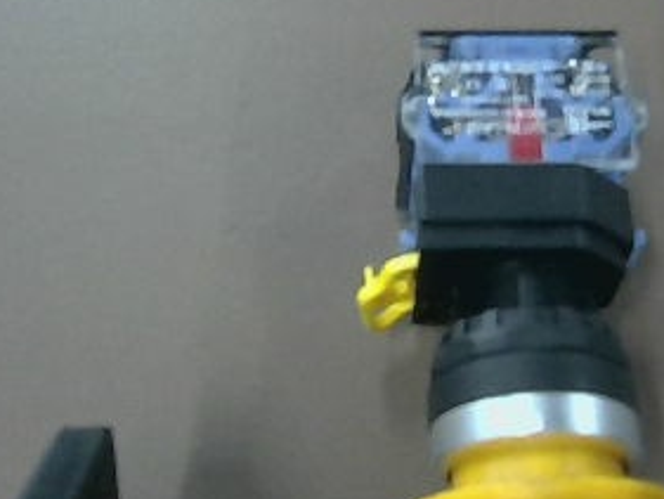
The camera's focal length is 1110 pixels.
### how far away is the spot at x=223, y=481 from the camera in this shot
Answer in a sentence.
Along the camera's viewing axis, the spot at x=223, y=481 is 17.1 centimeters out.

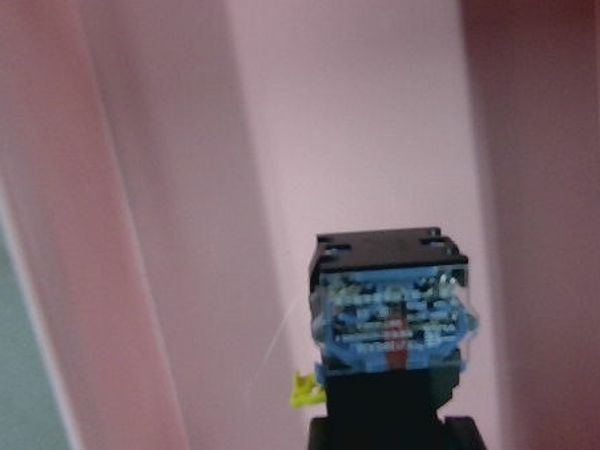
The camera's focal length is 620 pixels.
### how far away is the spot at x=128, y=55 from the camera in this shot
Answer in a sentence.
Along the camera's viewing axis, the spot at x=128, y=55 is 25.4 centimeters out.

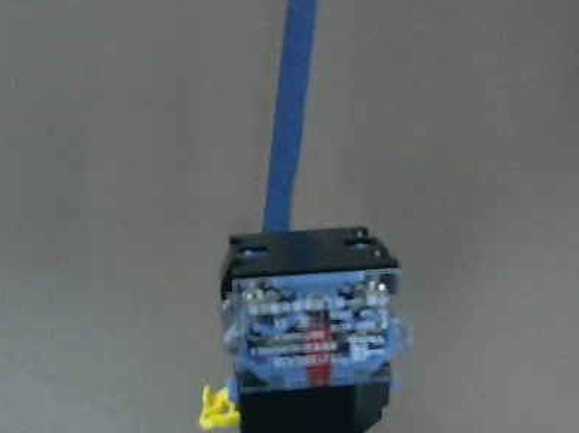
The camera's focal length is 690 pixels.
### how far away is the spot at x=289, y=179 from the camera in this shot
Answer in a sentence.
Along the camera's viewing axis, the spot at x=289, y=179 is 23.4 centimeters out.

